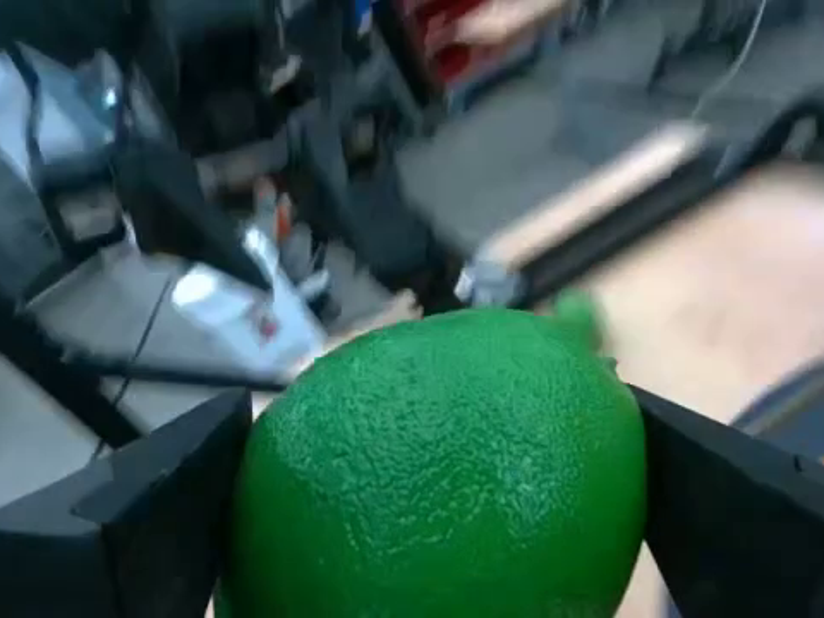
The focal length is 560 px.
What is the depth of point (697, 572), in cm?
7.9
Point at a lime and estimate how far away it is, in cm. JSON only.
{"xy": [442, 462], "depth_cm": 7.5}
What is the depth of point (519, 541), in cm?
7.1
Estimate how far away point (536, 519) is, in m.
0.072
